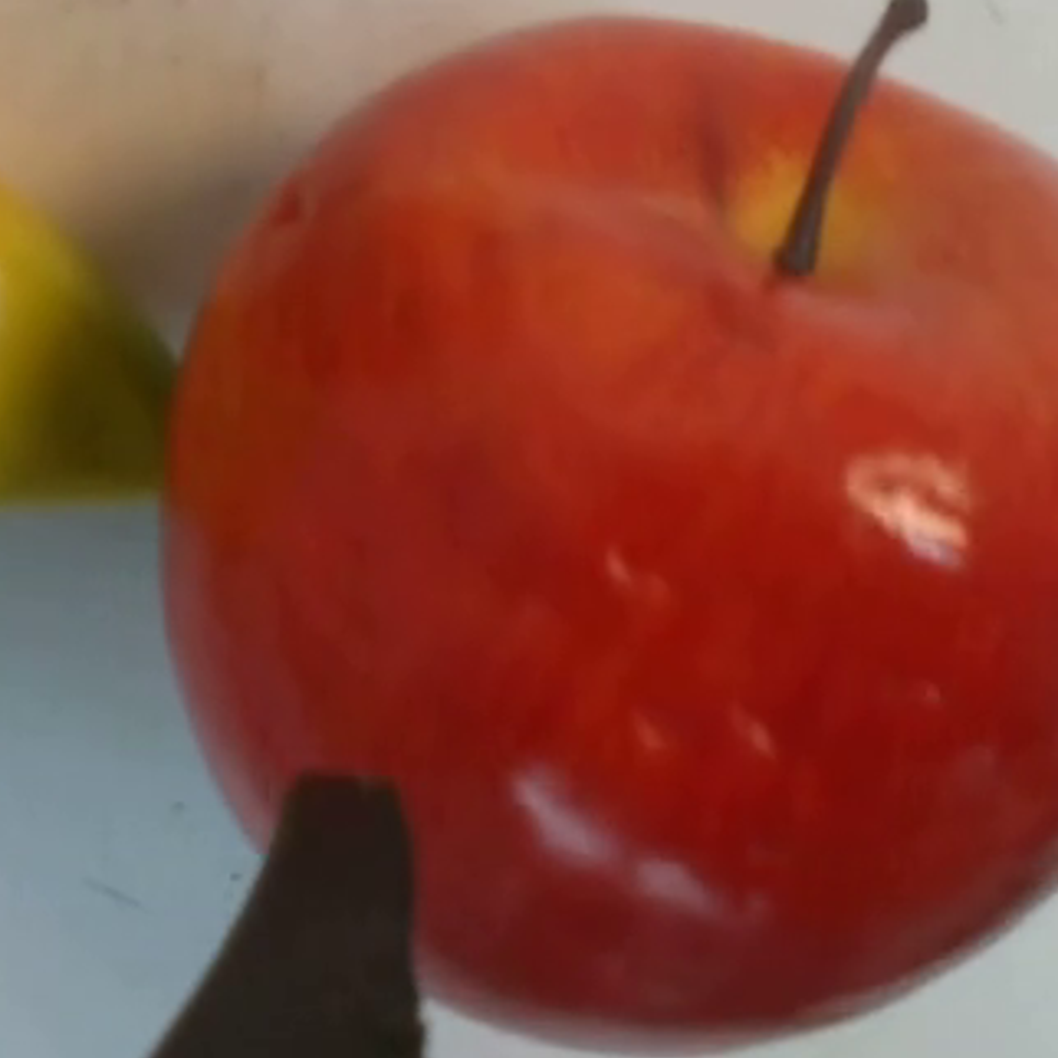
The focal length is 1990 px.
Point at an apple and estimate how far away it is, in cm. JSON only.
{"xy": [698, 451], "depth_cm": 12.0}
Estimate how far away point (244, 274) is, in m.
0.144
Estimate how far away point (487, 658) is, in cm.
12.3
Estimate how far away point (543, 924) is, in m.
0.127
